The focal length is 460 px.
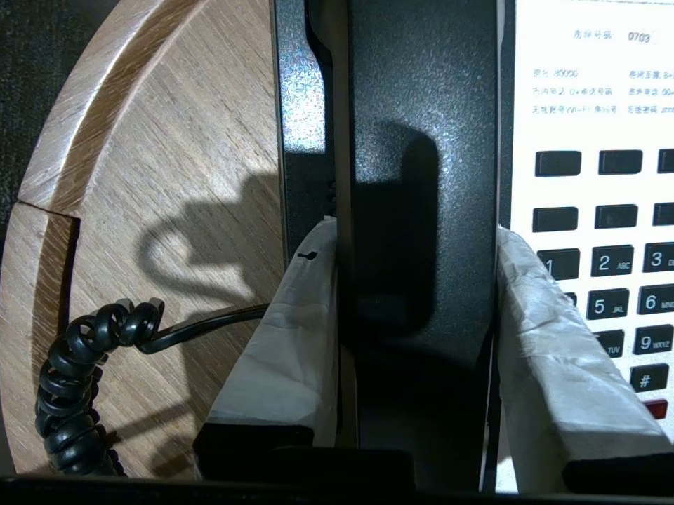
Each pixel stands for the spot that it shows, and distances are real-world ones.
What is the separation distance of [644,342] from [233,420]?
151 mm

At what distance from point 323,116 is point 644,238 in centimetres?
11.6

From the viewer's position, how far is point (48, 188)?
0.16 metres

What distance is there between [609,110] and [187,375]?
0.17m

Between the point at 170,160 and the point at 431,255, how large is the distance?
0.10m

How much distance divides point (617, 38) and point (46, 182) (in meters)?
0.19

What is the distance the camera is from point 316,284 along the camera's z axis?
11.3 centimetres

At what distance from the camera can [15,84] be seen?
0.39m

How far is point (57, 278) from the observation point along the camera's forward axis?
16.7cm

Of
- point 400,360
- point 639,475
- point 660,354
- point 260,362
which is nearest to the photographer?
point 639,475

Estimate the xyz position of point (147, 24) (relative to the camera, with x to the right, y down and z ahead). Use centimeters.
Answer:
(-6.4, -7.7, 15.9)

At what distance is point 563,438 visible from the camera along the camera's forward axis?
7.2 centimetres

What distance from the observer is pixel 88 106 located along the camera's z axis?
0.16m

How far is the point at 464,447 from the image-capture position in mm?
121

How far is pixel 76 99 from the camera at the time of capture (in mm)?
160

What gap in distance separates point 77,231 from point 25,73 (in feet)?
1.05

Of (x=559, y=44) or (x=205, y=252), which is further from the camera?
(x=205, y=252)

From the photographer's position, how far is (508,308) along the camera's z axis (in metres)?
0.11

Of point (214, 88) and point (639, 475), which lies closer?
point (639, 475)

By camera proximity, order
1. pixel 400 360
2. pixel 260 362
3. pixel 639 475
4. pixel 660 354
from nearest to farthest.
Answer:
pixel 639 475, pixel 260 362, pixel 400 360, pixel 660 354

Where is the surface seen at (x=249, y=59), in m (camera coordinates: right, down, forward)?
(-0.031, -0.068, 0.165)

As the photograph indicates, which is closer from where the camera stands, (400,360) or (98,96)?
(400,360)

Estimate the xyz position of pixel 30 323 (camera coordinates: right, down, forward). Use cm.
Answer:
(-10.6, 2.5, 16.4)
